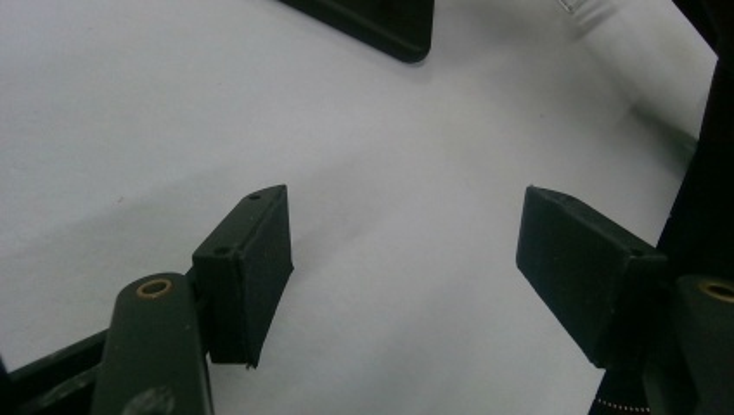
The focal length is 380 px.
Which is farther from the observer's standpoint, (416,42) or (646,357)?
(416,42)

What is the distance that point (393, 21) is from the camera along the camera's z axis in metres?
0.19

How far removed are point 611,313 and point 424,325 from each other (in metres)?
0.09

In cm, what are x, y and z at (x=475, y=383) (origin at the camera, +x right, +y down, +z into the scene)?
(4.4, 7.2, 15.3)

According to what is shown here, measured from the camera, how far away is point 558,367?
0.575 feet

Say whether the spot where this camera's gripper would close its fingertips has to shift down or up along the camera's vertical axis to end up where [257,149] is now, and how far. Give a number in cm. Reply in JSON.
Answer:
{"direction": "up", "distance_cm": 2.5}

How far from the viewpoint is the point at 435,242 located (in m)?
0.17

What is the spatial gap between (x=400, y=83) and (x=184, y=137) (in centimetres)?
10.9

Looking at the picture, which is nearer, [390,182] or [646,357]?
[646,357]

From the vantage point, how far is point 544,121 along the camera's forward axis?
24.0cm

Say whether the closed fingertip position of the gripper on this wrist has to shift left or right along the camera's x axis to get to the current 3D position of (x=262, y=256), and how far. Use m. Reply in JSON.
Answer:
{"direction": "left", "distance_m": 0.032}

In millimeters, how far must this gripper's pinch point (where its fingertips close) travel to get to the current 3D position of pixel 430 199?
68

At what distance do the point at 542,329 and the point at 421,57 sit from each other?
151mm

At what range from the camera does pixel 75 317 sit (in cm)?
10.5

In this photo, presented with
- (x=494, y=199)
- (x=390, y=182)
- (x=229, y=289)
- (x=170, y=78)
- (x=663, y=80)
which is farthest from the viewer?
(x=663, y=80)

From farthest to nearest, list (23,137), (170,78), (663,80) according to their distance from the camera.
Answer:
(663,80) → (170,78) → (23,137)

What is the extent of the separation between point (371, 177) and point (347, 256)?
3.9cm

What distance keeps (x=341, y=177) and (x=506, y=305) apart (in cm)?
9.6

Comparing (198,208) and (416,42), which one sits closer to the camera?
(198,208)

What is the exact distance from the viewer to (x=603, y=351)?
7.5cm

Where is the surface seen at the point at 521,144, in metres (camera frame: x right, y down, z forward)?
(0.091, -0.038, 0.221)

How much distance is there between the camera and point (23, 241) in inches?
4.16

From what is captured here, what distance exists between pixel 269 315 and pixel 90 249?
6.8 cm

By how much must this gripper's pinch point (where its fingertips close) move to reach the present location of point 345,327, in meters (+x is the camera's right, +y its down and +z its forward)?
(-0.018, 0.042, 0.026)

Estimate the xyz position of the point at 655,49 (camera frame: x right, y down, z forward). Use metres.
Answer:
(0.278, -0.153, 0.360)

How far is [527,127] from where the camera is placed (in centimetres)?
22.9

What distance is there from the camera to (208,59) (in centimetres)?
15.1
